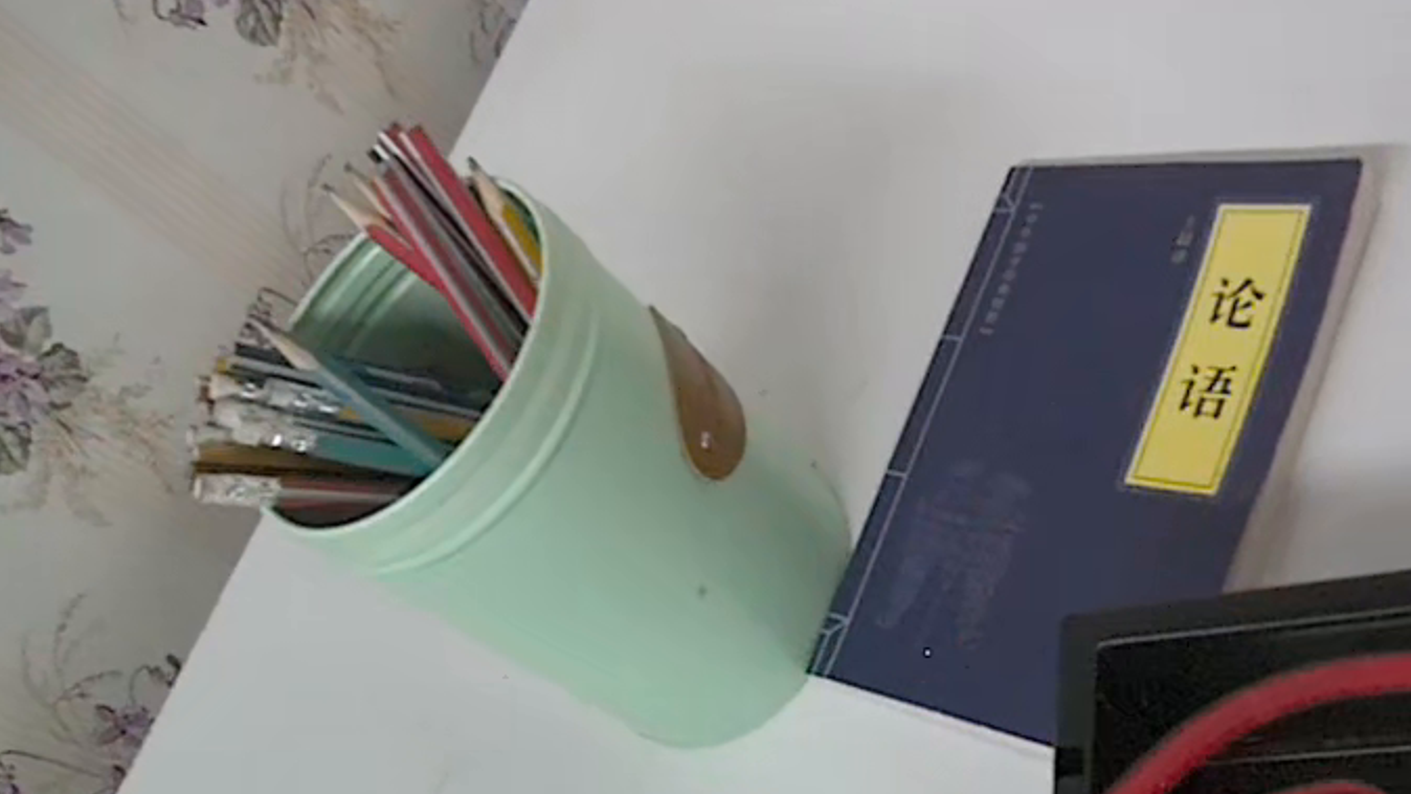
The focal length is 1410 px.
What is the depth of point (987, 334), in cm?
47.1
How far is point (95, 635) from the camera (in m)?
0.652
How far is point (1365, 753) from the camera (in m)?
0.356
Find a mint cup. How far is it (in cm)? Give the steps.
Position in the image: (616, 537)
Edge pixels: (497, 652), (718, 375)
Size in pixels = sqrt((718 - 497)^2 + (652 - 375)^2) = 354 px
Physical size ≈ 9.7 cm
Depth = focal length * physical size / size in pixels = 1410 * 9.7 / 354 = 38.6 cm
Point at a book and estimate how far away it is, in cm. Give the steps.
Position in the image: (1146, 300)
Edge pixels: (977, 724), (1207, 157)
Size in pixels = sqrt((1207 - 977)^2 + (724 - 157)^2) = 612 px
Physical size ≈ 18.4 cm
Depth = focal length * physical size / size in pixels = 1410 * 18.4 / 612 = 42.4 cm
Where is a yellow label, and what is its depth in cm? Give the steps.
Position in the image: (1257, 231)
Edge pixels: (1171, 492), (1269, 206)
Size in pixels = sqrt((1269 - 1171)^2 + (492 - 206)^2) = 302 px
Physical size ≈ 9.0 cm
Depth = focal length * physical size / size in pixels = 1410 * 9.0 / 302 = 42.0 cm
